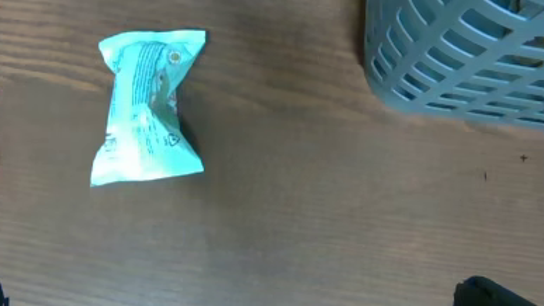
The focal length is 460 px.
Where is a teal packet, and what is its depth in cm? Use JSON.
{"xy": [145, 153], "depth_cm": 32.0}
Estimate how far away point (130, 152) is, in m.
0.321
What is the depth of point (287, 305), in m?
0.335
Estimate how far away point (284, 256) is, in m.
0.345
